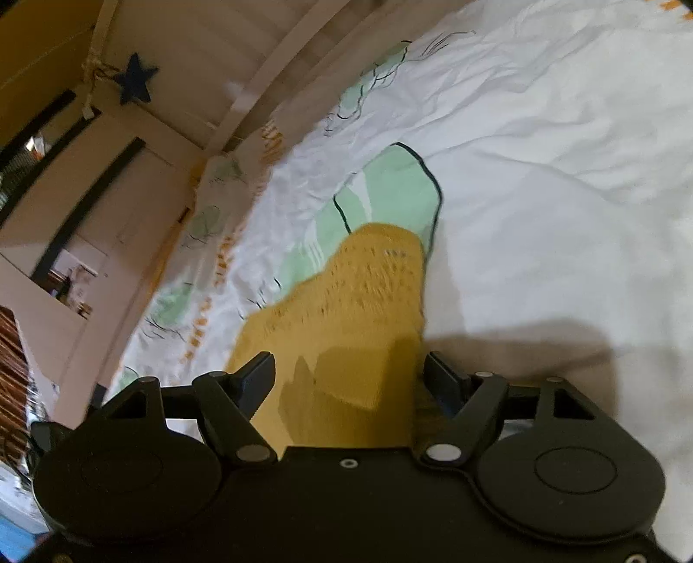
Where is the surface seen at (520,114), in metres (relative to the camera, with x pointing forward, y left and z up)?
(0.161, -0.105, 0.106)

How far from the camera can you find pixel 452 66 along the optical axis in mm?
275

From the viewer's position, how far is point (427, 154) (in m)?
0.215

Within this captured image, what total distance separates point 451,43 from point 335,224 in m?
0.294

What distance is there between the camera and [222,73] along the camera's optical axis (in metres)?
0.889

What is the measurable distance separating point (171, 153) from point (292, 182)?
2.902 ft

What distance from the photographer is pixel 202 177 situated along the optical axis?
38.64 inches

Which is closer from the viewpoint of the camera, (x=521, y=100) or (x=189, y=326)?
(x=521, y=100)

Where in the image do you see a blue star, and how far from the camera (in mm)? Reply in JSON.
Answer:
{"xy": [135, 85], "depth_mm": 876}

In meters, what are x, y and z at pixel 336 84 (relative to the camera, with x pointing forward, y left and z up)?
(0.707, 0.036, 0.507)

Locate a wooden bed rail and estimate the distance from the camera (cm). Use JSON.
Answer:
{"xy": [260, 87], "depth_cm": 88.2}

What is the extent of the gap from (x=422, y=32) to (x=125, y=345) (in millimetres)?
1125

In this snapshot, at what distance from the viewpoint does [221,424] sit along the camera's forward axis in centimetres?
6.5

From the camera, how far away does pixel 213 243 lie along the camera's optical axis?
736 millimetres

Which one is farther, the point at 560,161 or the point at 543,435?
the point at 560,161

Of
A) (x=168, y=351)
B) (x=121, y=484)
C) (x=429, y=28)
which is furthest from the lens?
(x=168, y=351)

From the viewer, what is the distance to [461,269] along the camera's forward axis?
15.1 centimetres

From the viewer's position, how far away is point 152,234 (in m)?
0.971

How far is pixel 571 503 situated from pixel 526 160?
0.160 meters
